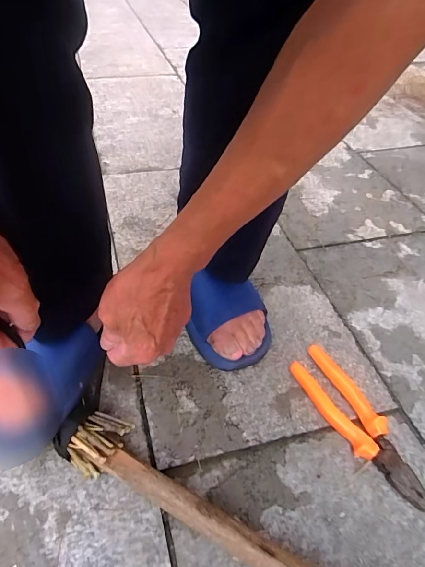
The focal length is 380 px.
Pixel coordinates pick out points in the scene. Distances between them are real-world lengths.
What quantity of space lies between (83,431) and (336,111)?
0.344 metres

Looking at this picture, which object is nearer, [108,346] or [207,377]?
[108,346]

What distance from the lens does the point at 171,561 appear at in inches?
13.35

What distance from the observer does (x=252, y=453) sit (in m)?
0.412

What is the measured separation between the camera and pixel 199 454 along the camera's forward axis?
0.405m

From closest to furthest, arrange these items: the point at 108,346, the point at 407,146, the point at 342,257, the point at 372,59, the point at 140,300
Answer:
the point at 372,59, the point at 140,300, the point at 108,346, the point at 342,257, the point at 407,146

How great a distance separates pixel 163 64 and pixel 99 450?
51.73 inches

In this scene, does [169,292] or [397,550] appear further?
[397,550]

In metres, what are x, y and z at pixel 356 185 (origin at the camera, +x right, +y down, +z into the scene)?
(0.303, -0.206, 0.818)

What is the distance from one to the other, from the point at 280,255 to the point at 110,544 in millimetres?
465

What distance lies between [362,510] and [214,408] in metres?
0.183

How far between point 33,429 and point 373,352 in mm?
427

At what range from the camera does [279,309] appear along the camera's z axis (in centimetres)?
56.0

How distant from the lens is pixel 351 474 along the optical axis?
40.6cm

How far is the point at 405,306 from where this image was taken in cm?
58.3

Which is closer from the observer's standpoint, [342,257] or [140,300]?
[140,300]

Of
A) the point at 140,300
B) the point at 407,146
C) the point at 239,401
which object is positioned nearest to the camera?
the point at 140,300

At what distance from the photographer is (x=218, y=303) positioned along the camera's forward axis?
493 millimetres

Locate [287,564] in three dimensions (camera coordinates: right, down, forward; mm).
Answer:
(61, 229, 301)

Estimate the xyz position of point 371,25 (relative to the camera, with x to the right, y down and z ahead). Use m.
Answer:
(0.075, -0.122, 0.186)

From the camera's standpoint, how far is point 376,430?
1.396 feet

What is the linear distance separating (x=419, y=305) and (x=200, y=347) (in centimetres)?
34.8

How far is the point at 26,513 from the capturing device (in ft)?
1.158
